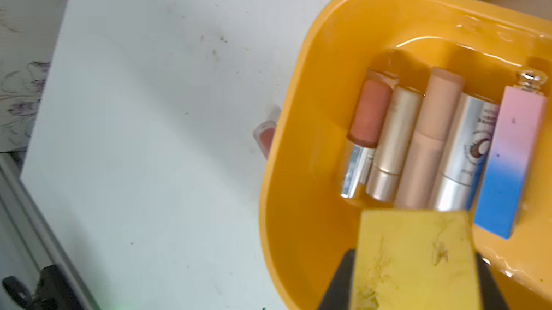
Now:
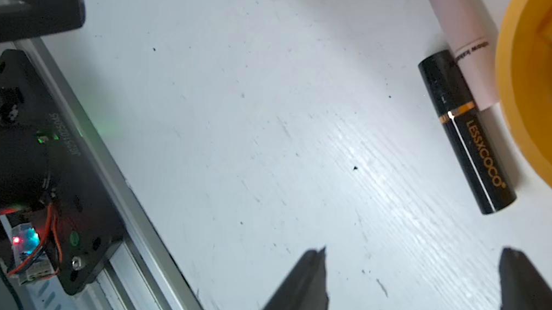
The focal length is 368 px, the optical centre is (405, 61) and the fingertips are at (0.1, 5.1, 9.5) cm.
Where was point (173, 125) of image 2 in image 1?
[153, 301]
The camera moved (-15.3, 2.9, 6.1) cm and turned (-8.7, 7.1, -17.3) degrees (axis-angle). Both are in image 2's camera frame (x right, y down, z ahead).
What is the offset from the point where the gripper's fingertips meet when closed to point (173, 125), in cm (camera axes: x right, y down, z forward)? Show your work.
Match in image 1: (153, 301)
Lens distortion: small
Without the rotation = (153, 301) rotated by (8.7, -7.1, 17.3) degrees = (45, 157)
Parallax in x = 45 − 173 = -128 px
Pixels from centre = 45 − 405 = -360 px
Depth = (focal length × move right − pixels from centre × move ahead) ÷ parallax = (368 × (-15.3) − (-360) × 6.1) ÷ (-128) = (-5630.4 − (-2196)) ÷ (-128) = -3434.4 ÷ (-128) = 26.8 cm
Right of the camera ≈ -16.9 cm
Down from the camera ≈ 4.4 cm
From the fingertips = (right, down, depth) − fingertips = (-16.9, 4.4, 26.8) − (0.1, 5.1, 9.5) = (-17.0, -0.7, 17.3) cm
Would closing now pinch that exact spot? no
